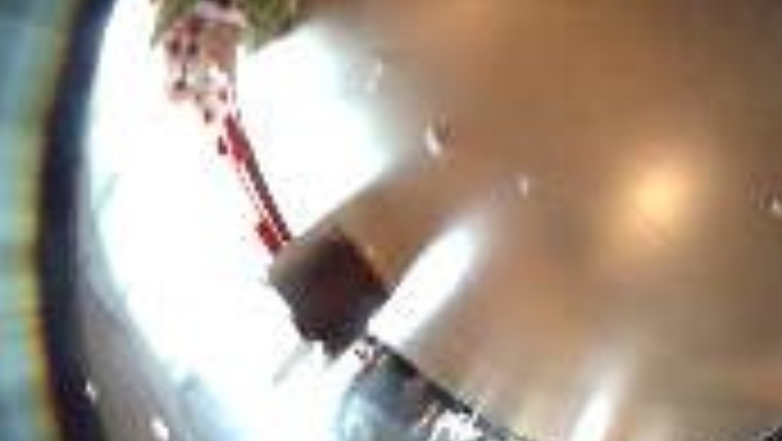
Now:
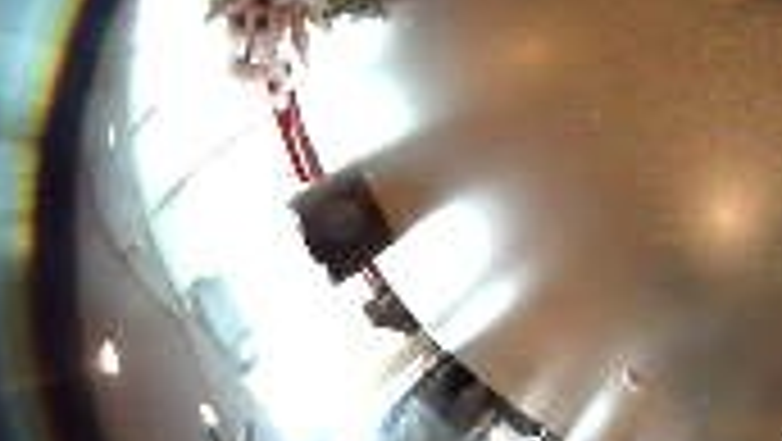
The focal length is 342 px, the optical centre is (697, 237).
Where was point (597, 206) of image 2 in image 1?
[768, 386]
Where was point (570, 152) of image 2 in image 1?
[764, 362]
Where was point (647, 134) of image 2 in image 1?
out of view
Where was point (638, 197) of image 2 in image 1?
out of view
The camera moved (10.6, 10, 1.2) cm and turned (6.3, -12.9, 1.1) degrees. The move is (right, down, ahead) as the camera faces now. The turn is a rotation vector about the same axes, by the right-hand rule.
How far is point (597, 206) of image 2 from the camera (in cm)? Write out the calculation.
Match in image 1: (768, 386)
Lens distortion: too large to triangulate
Depth by eye ≈ 12.5 cm
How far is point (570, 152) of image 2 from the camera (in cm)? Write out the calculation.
Match in image 1: (764, 362)
Lens distortion: small
Without the rotation = (764, 362) rotated by (-6.3, 12.9, -1.1) degrees = (858, 416)
Shift in x = 858 − 570 = 288 px
Pixels from centre = 858 − 697 = 161 px
Depth = (focal length × move right − pixels from centre × move ahead) / shift = (342 × 10.6 − 161 × 1.2) / 288 = (3625.2 − 193.2) / 288 = 3432 / 288 = 11.9 cm
